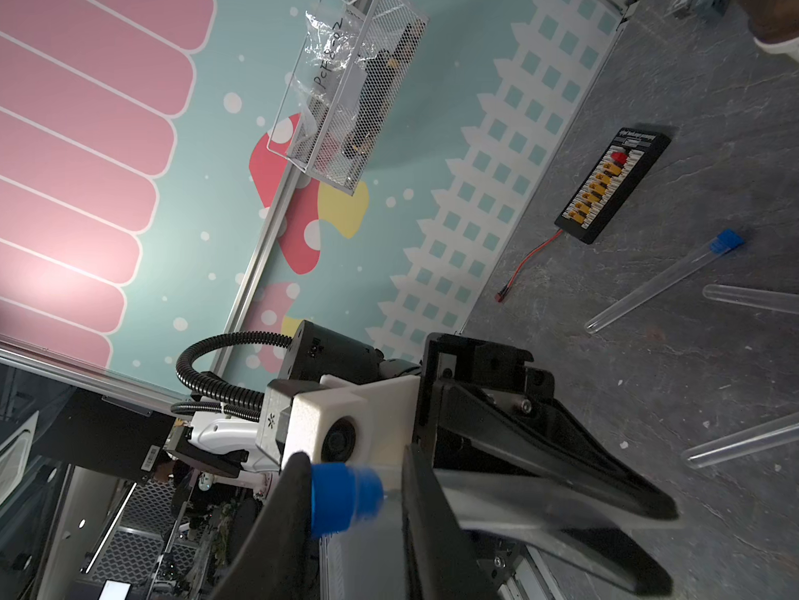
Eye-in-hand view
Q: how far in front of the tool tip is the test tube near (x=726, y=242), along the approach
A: Approx. 9.5 inches.
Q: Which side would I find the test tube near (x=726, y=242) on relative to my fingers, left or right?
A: Right.
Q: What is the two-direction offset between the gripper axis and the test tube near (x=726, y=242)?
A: Right: 13.6 inches, down: 1.0 inches.
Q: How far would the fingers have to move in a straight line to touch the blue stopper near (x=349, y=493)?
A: Approx. 0.4 inches.
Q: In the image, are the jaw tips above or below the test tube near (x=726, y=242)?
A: Below.
